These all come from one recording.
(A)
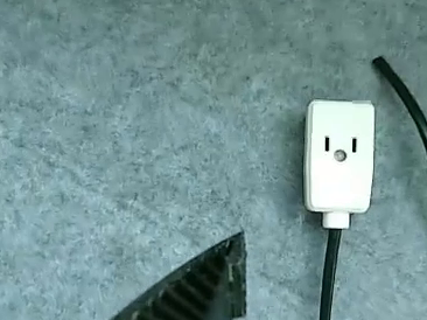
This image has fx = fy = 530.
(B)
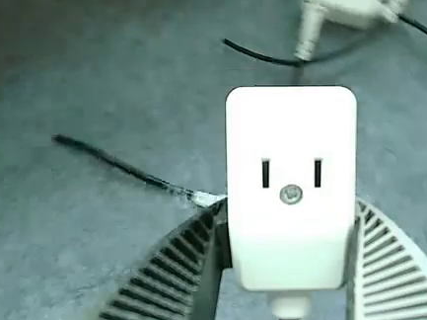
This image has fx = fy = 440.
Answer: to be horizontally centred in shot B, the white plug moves left.
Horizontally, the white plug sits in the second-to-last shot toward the right.
